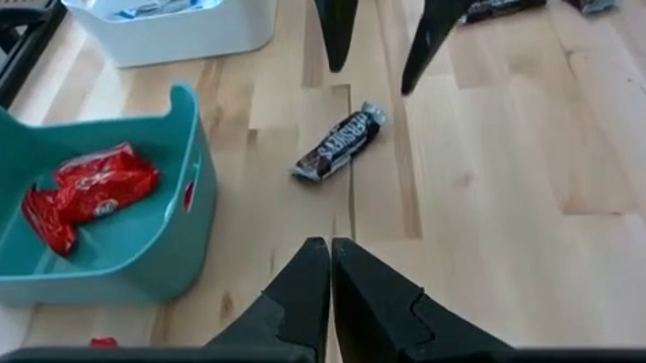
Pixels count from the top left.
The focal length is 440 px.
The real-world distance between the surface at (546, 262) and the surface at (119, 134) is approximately 31 cm.
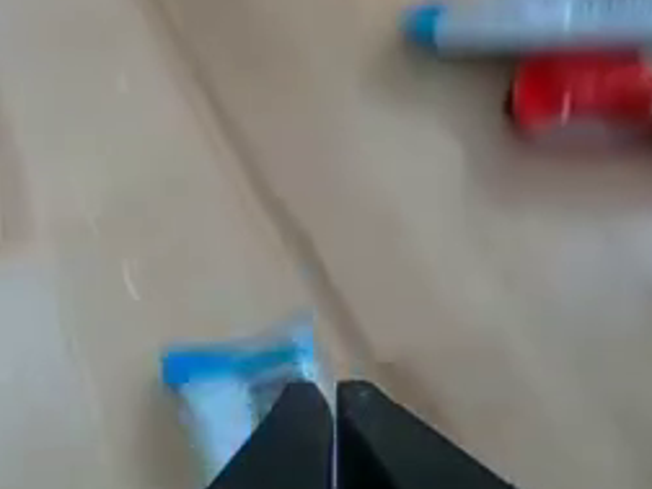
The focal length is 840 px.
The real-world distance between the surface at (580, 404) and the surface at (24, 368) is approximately 12 cm.
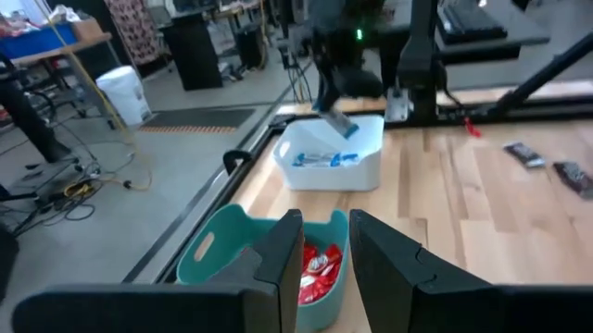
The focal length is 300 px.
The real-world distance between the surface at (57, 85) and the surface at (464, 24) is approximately 510 cm.
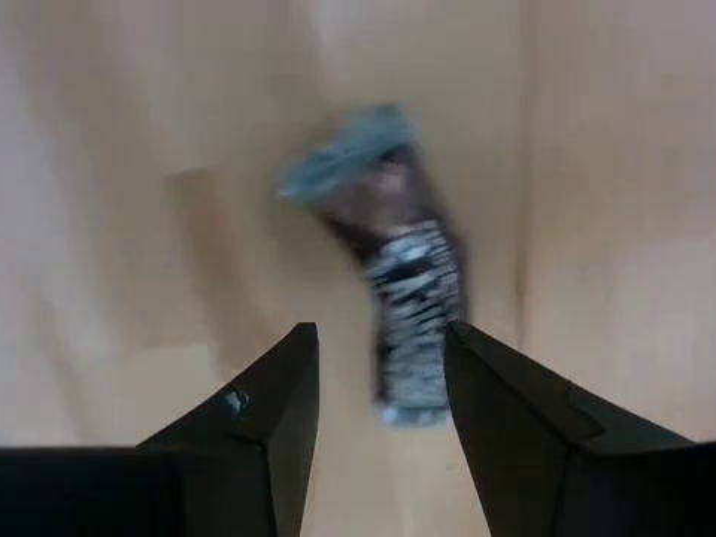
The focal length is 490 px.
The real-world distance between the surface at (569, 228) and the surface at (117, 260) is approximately 12 cm.
